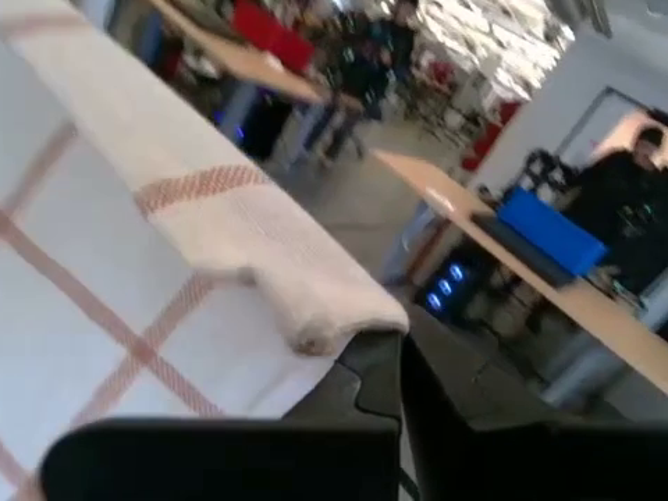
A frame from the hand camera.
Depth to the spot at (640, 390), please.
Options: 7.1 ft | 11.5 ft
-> 11.5 ft
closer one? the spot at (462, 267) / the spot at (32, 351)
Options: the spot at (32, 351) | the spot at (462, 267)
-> the spot at (32, 351)
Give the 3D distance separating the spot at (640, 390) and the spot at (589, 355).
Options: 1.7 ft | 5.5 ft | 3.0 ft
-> 5.5 ft
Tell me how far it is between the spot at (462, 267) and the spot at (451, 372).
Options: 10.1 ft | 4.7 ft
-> 10.1 ft
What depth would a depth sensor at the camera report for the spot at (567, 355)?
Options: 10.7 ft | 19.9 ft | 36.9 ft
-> 10.7 ft
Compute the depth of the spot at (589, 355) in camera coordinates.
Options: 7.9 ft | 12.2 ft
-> 7.9 ft
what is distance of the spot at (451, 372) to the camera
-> 0.2 ft
